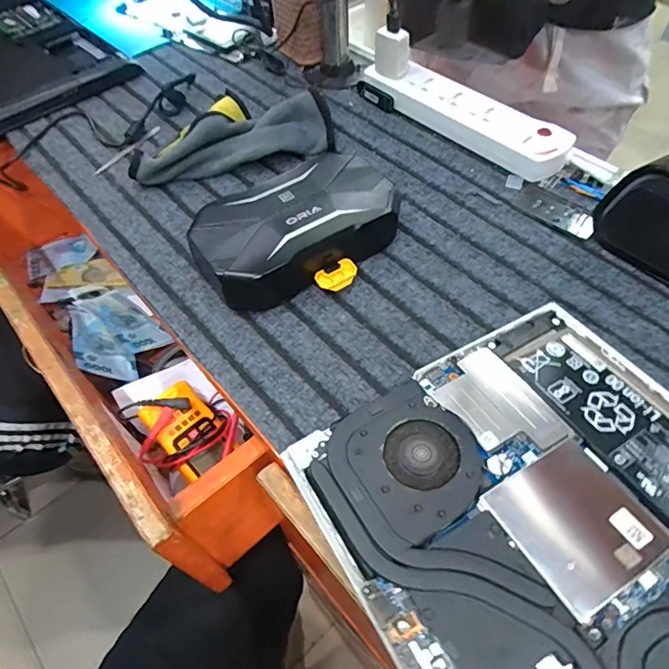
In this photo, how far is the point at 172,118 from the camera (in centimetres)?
60.5

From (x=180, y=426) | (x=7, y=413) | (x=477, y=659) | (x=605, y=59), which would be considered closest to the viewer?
(x=477, y=659)

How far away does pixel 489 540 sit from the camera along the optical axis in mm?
280

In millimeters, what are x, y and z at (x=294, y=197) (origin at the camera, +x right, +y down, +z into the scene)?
(-36, -123, 435)

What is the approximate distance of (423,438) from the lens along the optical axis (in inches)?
12.82

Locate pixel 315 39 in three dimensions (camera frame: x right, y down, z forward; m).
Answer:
(-0.024, -0.383, 0.630)

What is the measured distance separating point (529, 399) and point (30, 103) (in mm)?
670

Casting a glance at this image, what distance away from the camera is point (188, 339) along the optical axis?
0.412 m

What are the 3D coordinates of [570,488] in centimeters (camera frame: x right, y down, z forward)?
(14.4, 9.4, 29.7)

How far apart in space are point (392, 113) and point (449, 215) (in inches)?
7.44

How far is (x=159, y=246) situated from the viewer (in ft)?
1.561

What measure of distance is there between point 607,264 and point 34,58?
0.804 m

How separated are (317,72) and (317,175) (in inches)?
10.93

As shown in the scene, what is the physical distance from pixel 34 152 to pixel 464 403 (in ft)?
1.886

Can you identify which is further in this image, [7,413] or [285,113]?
[7,413]

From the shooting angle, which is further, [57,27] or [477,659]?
[57,27]

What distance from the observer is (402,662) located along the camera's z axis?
0.250 m

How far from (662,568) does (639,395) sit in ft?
0.371

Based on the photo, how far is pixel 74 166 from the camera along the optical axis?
558mm

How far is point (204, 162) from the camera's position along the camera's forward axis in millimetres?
533

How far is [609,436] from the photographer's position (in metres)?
0.316

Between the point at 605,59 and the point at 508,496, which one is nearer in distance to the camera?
the point at 508,496

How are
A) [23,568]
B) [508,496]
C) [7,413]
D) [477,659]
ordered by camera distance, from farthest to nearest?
[23,568], [7,413], [508,496], [477,659]
